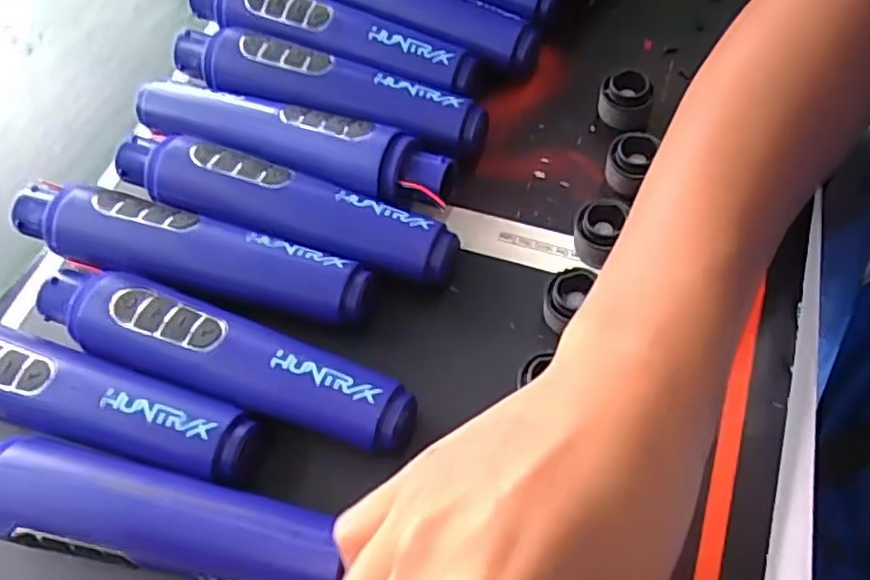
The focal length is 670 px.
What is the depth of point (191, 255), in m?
0.302
